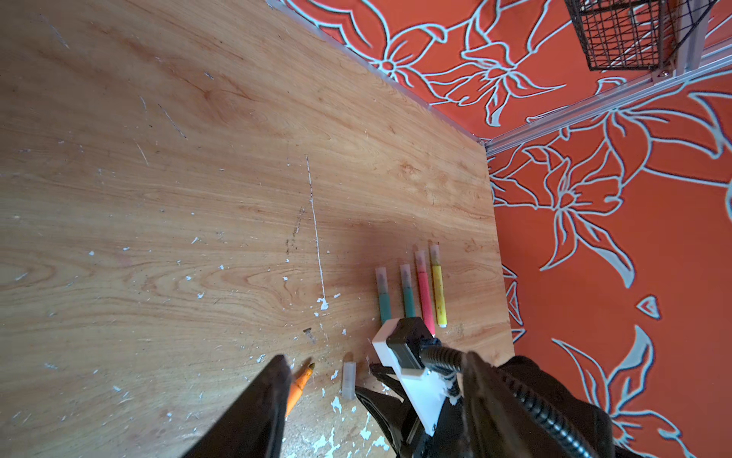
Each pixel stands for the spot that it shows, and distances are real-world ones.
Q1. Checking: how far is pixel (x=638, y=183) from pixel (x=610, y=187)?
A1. 4.4 centimetres

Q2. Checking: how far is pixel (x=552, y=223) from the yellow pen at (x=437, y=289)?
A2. 43.7 centimetres

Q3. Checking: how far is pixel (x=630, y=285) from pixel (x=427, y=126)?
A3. 54.8 centimetres

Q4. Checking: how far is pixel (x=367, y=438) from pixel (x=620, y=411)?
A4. 60.6 centimetres

